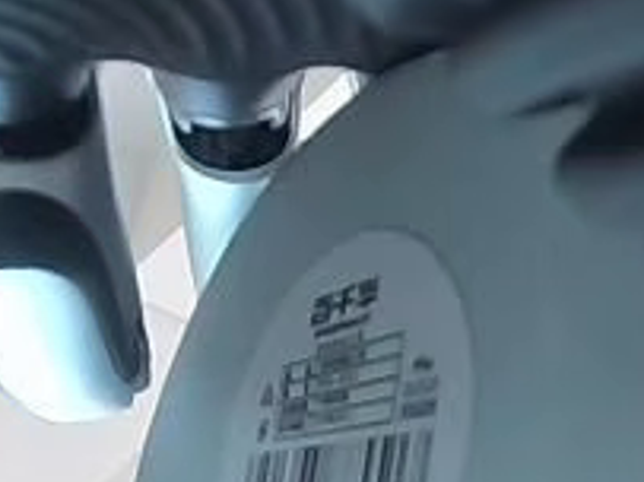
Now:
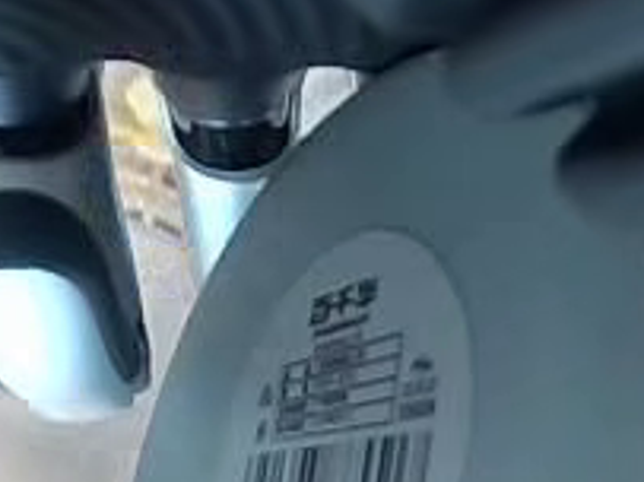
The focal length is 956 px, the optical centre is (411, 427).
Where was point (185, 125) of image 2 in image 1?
on the gripper
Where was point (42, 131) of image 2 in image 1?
on the gripper
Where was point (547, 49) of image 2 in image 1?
on the gripper
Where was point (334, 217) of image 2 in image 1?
on the gripper
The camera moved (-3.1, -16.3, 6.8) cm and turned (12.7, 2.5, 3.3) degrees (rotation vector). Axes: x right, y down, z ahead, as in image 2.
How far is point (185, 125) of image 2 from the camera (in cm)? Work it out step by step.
Match in image 1: it moves with the camera, so can't triangulate
Estimated depth ≈ 12.5 cm
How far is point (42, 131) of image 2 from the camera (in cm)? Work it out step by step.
Match in image 1: it moves with the camera, so can't triangulate
Estimated depth ≈ 10.0 cm
